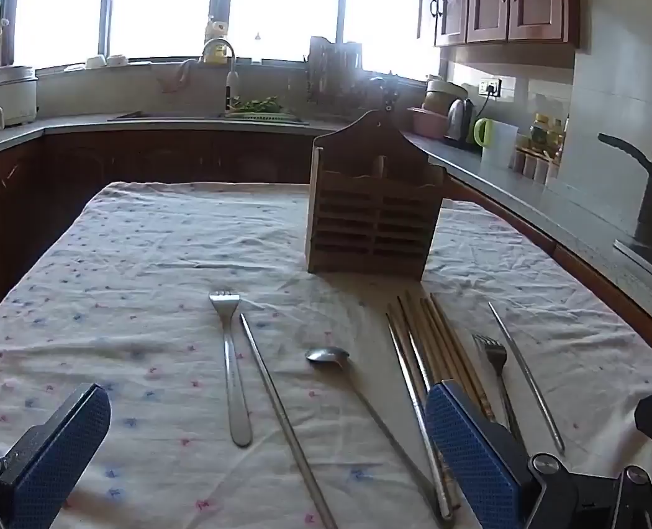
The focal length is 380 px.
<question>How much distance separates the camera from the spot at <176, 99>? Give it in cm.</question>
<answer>168.0 cm</answer>
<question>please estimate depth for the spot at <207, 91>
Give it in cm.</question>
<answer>169.1 cm</answer>
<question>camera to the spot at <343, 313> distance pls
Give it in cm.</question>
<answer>36.5 cm</answer>
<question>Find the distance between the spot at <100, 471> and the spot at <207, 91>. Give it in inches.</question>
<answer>73.4 in</answer>
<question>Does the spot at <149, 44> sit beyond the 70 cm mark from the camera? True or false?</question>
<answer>true</answer>
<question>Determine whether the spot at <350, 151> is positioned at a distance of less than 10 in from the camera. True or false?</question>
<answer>false</answer>
